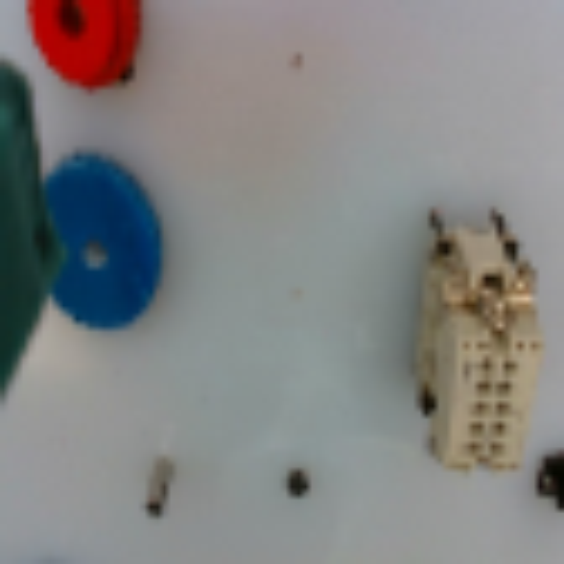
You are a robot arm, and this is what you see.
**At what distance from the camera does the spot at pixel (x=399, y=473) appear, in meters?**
0.281 m.

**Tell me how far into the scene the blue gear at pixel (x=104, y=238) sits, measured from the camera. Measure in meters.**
0.239 m.

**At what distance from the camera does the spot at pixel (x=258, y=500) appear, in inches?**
11.5 in.

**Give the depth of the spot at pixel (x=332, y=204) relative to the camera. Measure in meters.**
0.235 m.

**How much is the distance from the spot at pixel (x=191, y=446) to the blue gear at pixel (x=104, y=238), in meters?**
0.130 m.

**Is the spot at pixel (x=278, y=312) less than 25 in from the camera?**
Yes.

